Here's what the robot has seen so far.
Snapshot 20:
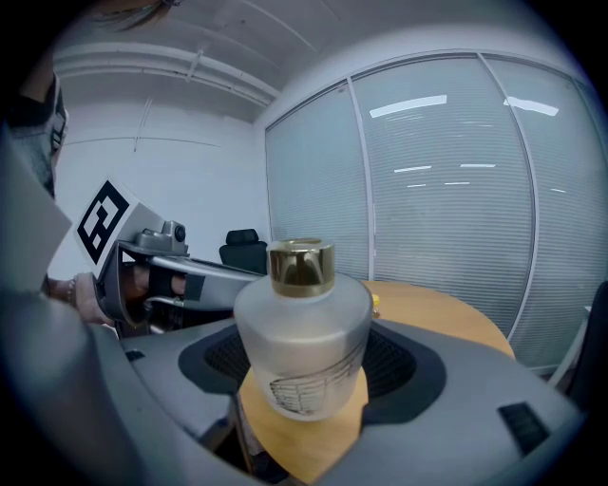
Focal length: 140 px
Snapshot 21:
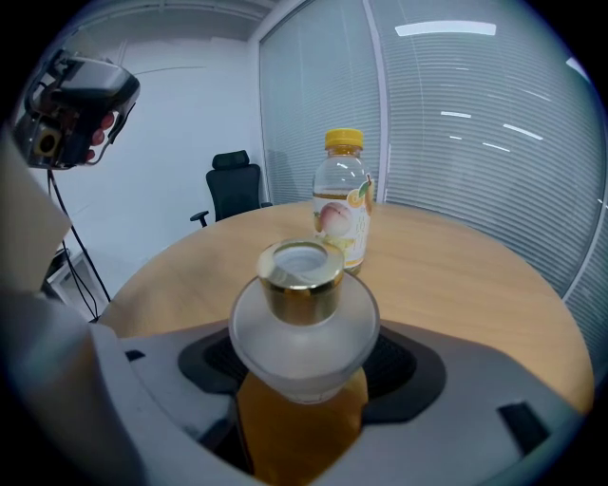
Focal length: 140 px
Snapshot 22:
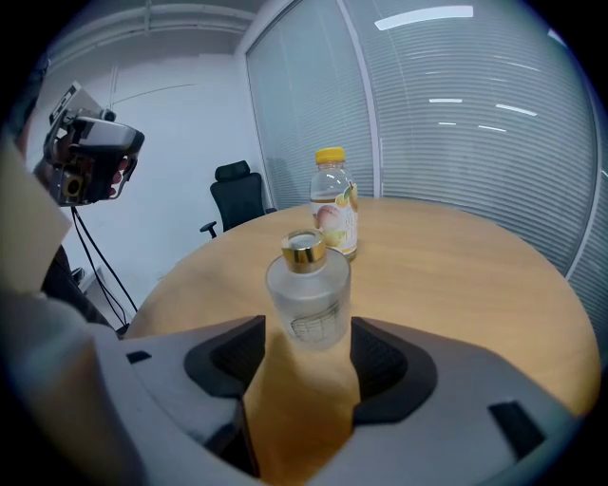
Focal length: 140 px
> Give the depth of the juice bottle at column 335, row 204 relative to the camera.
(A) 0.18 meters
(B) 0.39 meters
A
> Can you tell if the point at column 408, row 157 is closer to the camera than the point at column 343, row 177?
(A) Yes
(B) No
B
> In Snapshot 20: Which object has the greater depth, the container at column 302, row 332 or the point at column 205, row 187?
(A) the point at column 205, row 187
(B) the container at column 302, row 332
A
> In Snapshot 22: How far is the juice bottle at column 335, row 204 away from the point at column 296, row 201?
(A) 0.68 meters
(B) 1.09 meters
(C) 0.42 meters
B
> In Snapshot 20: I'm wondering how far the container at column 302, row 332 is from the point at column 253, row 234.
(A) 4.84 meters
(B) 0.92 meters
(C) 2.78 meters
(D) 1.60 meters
D
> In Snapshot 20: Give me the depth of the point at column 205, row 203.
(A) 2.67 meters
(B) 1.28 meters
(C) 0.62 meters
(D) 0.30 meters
B
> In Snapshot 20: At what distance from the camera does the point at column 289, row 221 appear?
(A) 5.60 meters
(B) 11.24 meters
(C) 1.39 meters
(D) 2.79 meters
C
